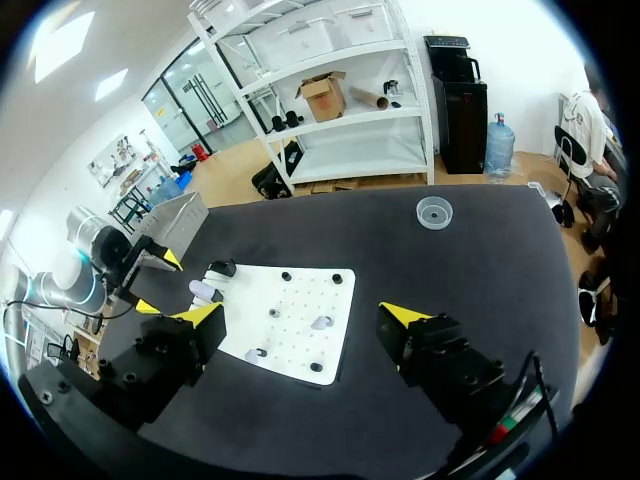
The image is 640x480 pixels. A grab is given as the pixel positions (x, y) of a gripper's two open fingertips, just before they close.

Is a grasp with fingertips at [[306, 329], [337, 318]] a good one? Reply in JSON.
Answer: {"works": true}

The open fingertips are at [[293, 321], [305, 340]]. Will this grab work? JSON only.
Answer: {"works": false, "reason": "misses"}

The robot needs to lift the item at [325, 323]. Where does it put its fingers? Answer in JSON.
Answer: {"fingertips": [[315, 315], [330, 333]]}

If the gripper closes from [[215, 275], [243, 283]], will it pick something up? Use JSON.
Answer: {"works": false, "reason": "finger_hits_object"}

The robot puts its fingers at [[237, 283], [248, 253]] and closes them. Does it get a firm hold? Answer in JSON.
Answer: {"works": false, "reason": "slips"}

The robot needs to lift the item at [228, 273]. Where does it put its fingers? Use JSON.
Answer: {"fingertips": [[224, 285], [245, 259]]}

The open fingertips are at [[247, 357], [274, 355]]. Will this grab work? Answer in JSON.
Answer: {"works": true}

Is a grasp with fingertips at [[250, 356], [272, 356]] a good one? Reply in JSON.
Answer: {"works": true}

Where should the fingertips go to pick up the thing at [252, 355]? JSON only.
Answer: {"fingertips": [[257, 371], [259, 341]]}

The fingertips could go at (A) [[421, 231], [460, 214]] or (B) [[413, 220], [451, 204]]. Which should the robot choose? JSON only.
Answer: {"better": "B", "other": "slips"}

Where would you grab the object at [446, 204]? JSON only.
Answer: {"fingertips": [[410, 210], [457, 216]]}

